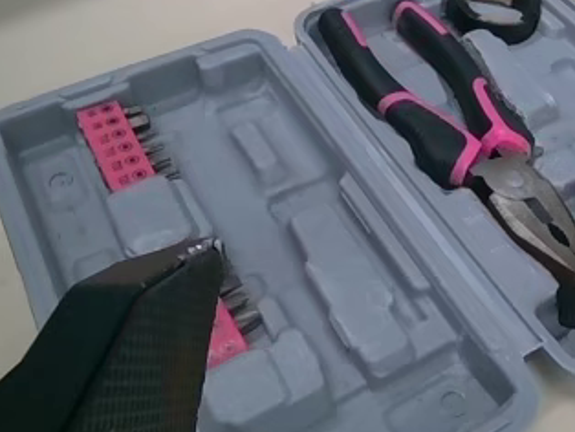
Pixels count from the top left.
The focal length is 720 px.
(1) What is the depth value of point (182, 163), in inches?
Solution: about 11.1 in
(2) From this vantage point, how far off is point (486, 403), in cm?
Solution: about 21.3 cm
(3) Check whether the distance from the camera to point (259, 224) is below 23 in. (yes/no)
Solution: yes
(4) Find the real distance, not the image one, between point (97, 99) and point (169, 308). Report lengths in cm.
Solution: about 22.5 cm
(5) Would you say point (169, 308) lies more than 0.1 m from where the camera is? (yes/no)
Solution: no
